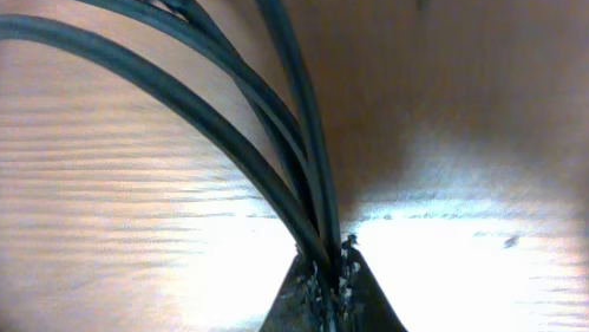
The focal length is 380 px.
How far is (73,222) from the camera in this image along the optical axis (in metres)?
0.14

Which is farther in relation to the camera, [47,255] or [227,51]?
[47,255]

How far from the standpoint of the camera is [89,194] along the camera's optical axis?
13.0 centimetres

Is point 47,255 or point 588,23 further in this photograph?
point 47,255

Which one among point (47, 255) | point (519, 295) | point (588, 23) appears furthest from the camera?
point (47, 255)

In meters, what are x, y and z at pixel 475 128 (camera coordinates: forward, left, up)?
(0.099, -0.048, 0.010)

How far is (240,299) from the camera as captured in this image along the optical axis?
132mm

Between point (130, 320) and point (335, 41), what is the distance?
0.400 feet

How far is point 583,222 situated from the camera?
0.331 feet

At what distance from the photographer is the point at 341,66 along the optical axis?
10.0cm

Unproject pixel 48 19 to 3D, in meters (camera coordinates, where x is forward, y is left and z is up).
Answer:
(0.113, 0.071, 0.043)

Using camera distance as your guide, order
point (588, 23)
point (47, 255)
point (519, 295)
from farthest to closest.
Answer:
point (47, 255), point (519, 295), point (588, 23)

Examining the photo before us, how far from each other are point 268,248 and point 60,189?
72mm

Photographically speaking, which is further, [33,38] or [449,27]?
[33,38]

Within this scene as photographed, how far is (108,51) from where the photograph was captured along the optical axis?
10.9 centimetres

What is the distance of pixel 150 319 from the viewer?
0.14 metres

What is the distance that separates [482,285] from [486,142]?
0.04m

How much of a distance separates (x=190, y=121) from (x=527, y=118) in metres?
0.09

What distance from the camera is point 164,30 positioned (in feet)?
0.34

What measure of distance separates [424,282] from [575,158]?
55 mm

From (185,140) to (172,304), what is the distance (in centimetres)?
6.1

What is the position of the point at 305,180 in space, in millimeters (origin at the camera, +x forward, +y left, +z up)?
(108, -3, -4)

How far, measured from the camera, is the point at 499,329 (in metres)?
0.12
